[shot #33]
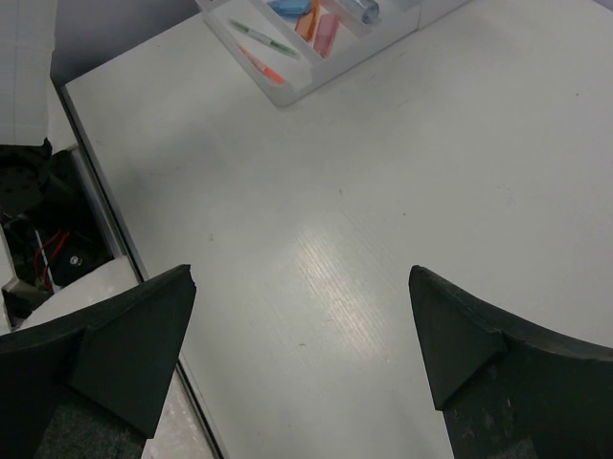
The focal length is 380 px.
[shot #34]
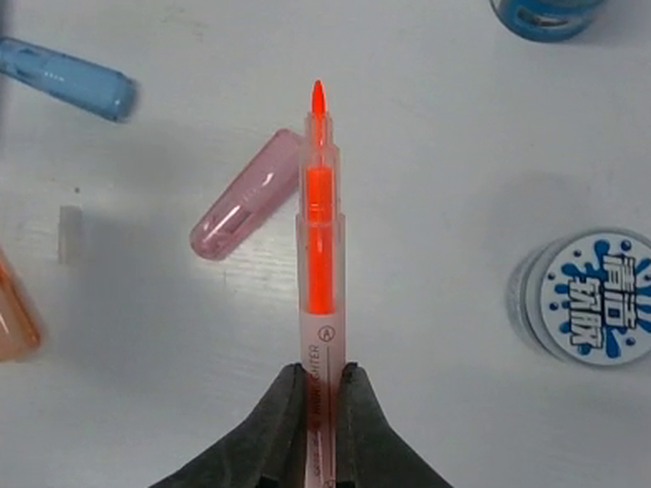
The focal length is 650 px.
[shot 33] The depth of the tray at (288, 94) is 0.494 m.
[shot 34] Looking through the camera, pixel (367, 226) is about 0.362 m away.
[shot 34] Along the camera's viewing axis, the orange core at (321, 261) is 0.131 m out.
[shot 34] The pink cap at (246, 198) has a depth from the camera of 0.358 m.
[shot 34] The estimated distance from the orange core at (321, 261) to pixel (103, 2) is 0.322 m.
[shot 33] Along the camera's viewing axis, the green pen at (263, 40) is 0.563 m out.
